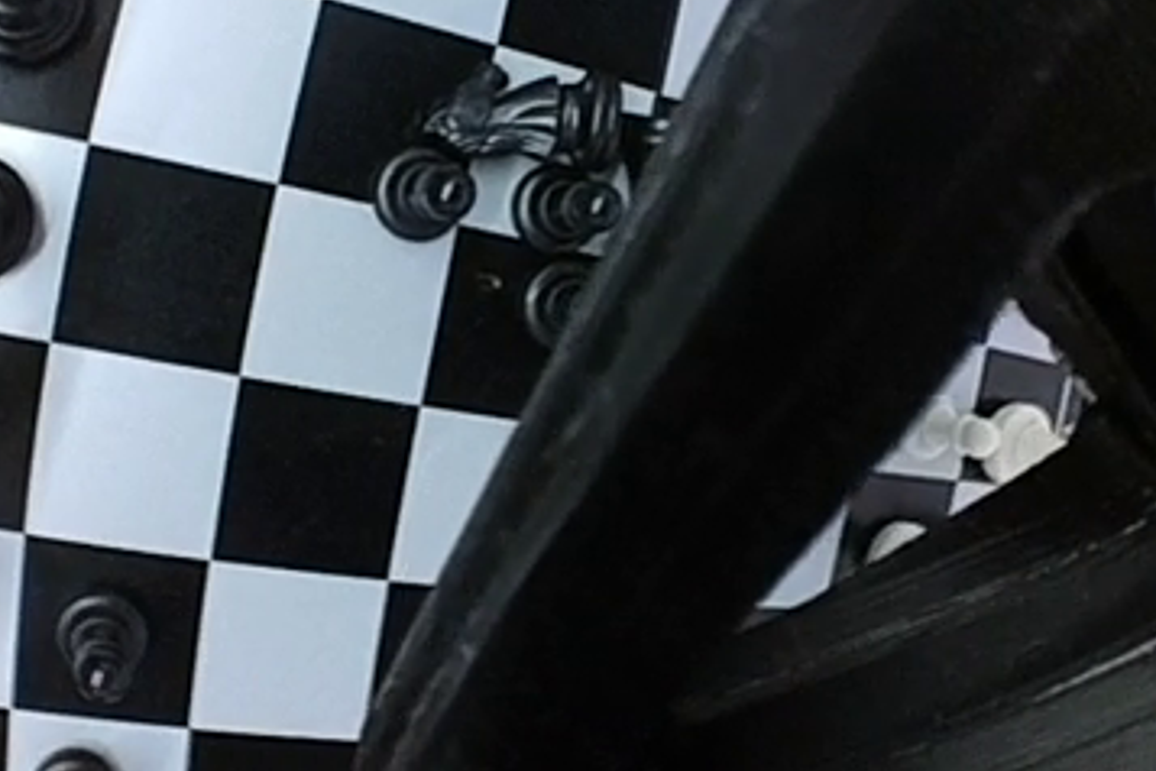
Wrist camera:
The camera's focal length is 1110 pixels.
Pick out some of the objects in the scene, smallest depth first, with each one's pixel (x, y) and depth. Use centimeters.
1. black chess piece: [102, 636], 15.9 cm
2. black chess piece: [422, 192], 17.5 cm
3. black chess piece: [578, 124], 18.0 cm

